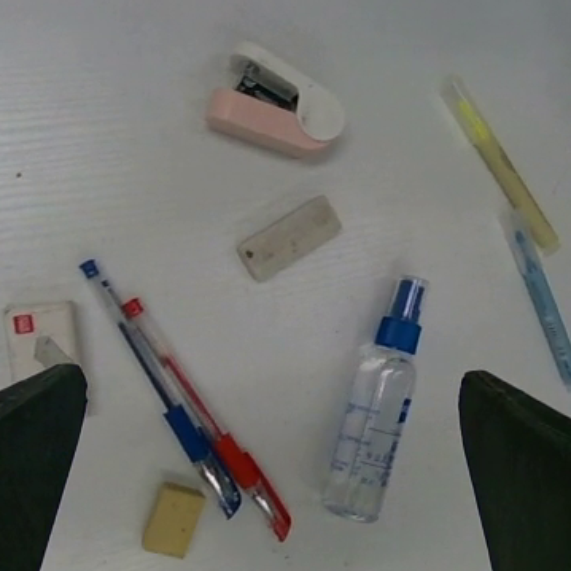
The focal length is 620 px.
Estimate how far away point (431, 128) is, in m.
0.353
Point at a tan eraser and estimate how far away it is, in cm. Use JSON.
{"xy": [178, 506], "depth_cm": 30.8}
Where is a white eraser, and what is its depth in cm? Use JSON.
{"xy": [309, 226], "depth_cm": 32.3}
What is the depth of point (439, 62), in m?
0.354
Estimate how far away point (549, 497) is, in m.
0.097
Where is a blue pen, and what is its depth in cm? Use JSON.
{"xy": [196, 446], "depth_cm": 31.4}
